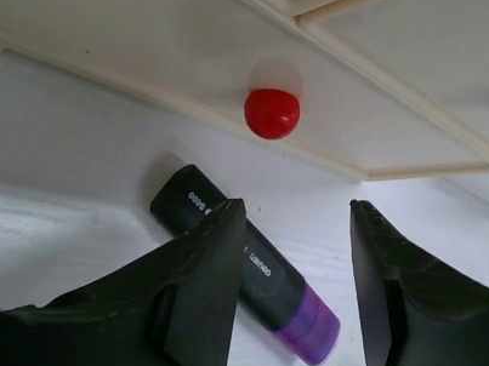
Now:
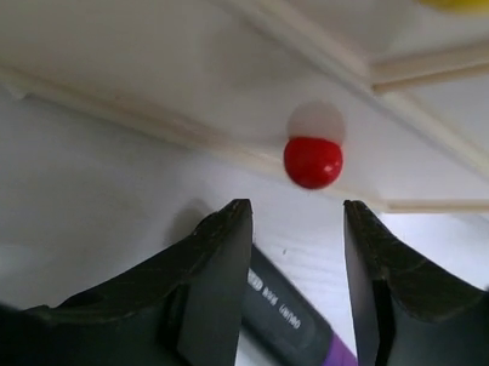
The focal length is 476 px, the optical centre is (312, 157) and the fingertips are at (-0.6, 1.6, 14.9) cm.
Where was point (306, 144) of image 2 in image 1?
[264, 96]
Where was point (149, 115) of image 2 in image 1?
[116, 71]
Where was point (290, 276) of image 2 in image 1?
[262, 230]
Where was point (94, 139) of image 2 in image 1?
[66, 93]
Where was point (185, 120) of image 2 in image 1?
[148, 74]
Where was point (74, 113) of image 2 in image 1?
[48, 68]
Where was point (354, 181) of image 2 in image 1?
[325, 142]
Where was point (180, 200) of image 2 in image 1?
[150, 153]
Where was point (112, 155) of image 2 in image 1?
[83, 108]
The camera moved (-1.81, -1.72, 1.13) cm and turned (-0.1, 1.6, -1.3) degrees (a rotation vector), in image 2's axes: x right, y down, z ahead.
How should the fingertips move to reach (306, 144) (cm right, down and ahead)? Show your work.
In image 1: (264, 96)
Lens distortion: small
Corrected for the turn = (264, 96) rotated by (0.1, -1.6, 1.3) degrees = (252, 94)
Disparity in x = 252 − 306 = -54 px
Pixels from centre = 252 − 312 = -60 px
Depth = (focal length × move right − pixels from centre × move ahead) / disparity = (476 × (-1.81) − (-60) × 1.13) / (-54) = (-861.56 − (-67.8)) / (-54) = -793.76 / (-54) = 14.7 cm
Right of the camera = (x − centre x) × depth / focal length = (306 − 312) × 14.7 / 476 = -0.2 cm
Down from the camera = (y − centre y) × depth / focal length = (144 − 157) × 14.7 / 476 = -0.4 cm
Offset = (right, down, depth) − fingertips = (-0.2, -0.4, 14.7) − (-0.6, 1.6, 14.9) = (0.4, -2.0, -0.2) cm
Would closing now pinch that exact spot? maybe
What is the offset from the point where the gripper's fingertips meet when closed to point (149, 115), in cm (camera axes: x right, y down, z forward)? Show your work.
In image 1: (116, 71)
Lens distortion: small
Corrected for the turn = (116, 71) rotated by (0.1, -1.6, 1.3) degrees = (102, 64)
Disparity in y = 64 − 115 = -51 px
Pixels from centre = 64 − 157 = -93 px
Depth = (focal length × move down − pixels from centre × move ahead) / disparity = (476 × (-1.72) − (-93) × 1.13) / (-51) = (-818.72 − (-105.09)) / (-51) = -713.63 / (-51) = 14.0 cm
Right of the camera = (x − centre x) × depth / focal length = (149 − 312) × 14.0 / 476 = -4.8 cm
Down from the camera = (y − centre y) × depth / focal length = (115 − 157) × 14.0 / 476 = -1.2 cm
Offset = (right, down, depth) − fingertips = (-4.8, -1.2, 14.0) − (-0.6, 1.6, 14.9) = (-4.2, -2.8, -0.9) cm
Would closing now pinch that exact spot? no
